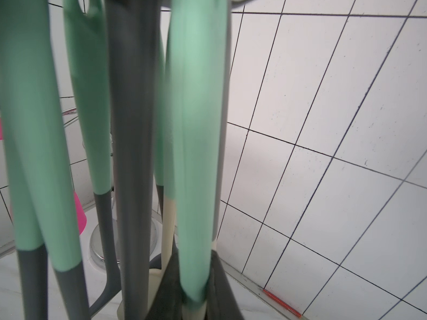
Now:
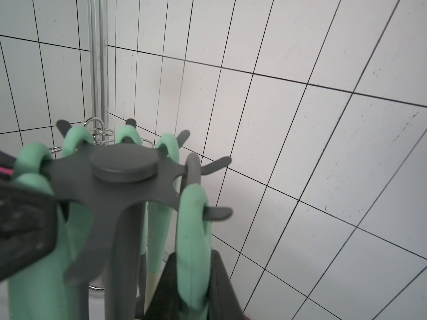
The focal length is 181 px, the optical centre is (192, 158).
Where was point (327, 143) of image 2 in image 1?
[371, 85]
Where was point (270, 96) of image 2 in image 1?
[301, 39]
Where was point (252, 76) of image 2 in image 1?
[280, 17]
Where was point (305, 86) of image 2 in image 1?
[346, 18]
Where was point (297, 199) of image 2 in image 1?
[331, 156]
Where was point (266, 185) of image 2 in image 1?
[294, 144]
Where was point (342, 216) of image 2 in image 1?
[386, 170]
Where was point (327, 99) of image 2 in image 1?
[373, 30]
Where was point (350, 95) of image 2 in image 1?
[404, 20]
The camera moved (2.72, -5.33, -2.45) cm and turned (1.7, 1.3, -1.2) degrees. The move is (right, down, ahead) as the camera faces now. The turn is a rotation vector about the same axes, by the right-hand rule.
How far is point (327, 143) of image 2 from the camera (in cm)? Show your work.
In image 1: (371, 85)
Lens distortion: small, but non-square pixels can throw off triangulation
Depth ≈ 25.4 cm
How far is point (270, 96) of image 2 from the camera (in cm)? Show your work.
In image 1: (301, 39)
Lens distortion: small, but non-square pixels can throw off triangulation
Depth ≈ 27.9 cm
